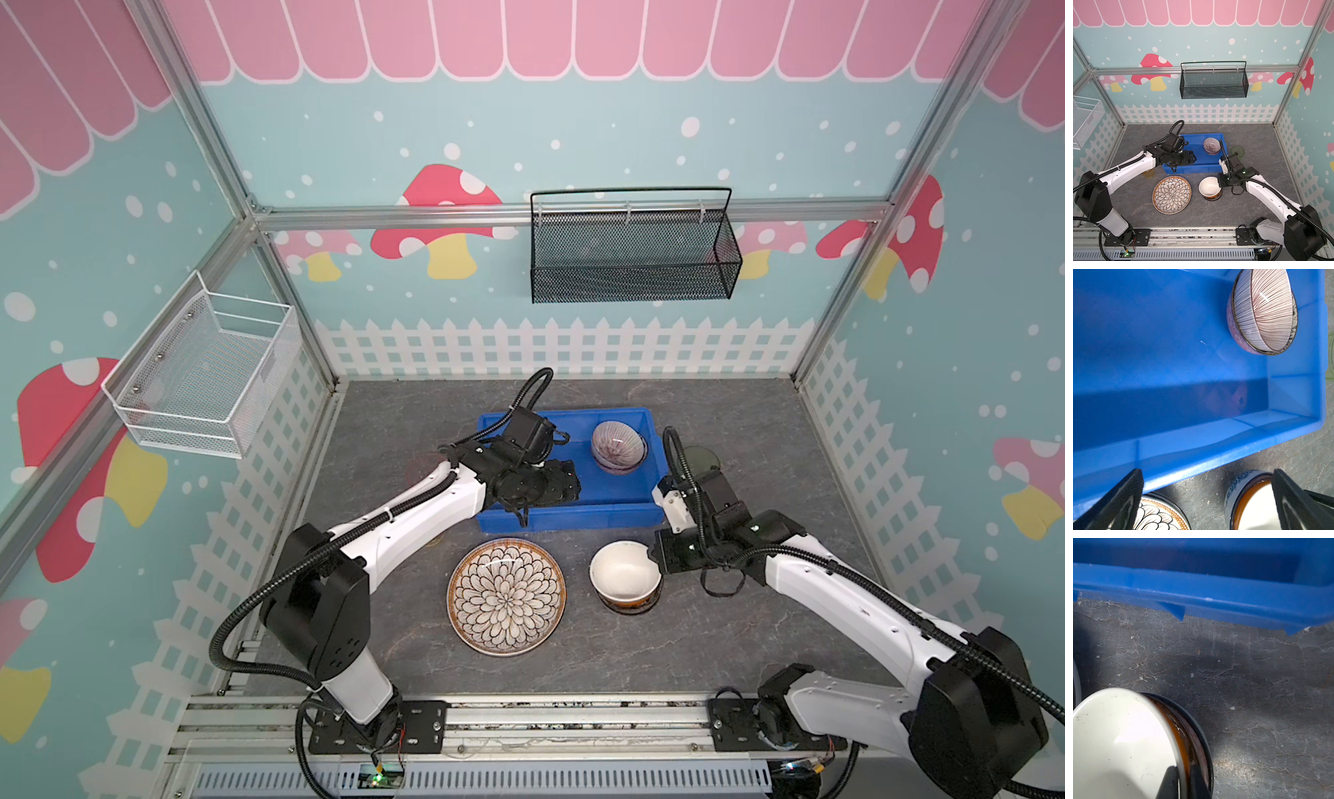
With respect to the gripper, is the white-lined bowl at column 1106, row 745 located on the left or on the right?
Should be left.
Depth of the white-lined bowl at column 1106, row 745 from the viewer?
The camera is 15.4 cm from the white-lined bowl at column 1106, row 745.
